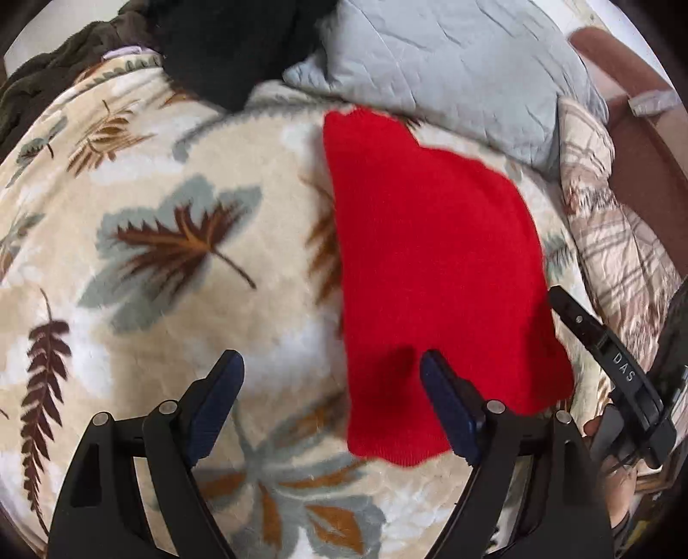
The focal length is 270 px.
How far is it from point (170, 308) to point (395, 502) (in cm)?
20.2

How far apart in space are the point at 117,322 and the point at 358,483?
194mm

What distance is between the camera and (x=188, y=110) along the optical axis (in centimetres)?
24.0

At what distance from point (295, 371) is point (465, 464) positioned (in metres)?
0.150

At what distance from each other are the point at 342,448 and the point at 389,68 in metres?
0.380

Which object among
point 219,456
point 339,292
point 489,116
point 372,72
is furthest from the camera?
point 489,116

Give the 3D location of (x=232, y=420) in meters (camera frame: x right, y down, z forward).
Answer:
(-0.060, 0.084, 0.136)

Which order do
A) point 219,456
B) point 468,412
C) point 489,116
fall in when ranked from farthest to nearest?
point 489,116 → point 219,456 → point 468,412

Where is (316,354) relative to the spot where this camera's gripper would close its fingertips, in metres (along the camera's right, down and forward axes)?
(-0.009, 0.012, 0.034)

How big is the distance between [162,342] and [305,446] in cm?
11.1

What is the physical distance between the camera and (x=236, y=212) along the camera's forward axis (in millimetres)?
194

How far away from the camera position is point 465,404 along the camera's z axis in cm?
7.3

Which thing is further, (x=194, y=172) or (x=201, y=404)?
(x=194, y=172)

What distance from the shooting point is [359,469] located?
0.138 meters

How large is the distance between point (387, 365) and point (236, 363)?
7.6 cm

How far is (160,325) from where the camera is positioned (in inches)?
5.77

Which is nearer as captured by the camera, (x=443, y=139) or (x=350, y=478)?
(x=350, y=478)

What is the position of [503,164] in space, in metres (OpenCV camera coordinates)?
(0.273, -0.184, 0.325)

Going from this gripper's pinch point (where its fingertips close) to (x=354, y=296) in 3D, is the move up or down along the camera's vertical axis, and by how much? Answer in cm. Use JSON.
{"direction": "up", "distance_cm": 2.6}

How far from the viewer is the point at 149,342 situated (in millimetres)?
140

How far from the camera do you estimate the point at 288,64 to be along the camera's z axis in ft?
0.866

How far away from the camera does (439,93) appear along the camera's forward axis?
0.856 feet

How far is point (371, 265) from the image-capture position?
15.4 cm

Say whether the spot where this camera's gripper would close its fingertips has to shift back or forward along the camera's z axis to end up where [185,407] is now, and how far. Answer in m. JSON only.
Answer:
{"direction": "back", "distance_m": 0.061}

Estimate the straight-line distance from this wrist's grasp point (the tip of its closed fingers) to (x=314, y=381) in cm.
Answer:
4.0

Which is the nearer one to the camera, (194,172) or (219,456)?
(219,456)

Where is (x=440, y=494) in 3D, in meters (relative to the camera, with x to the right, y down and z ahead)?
(0.079, 0.155, 0.134)
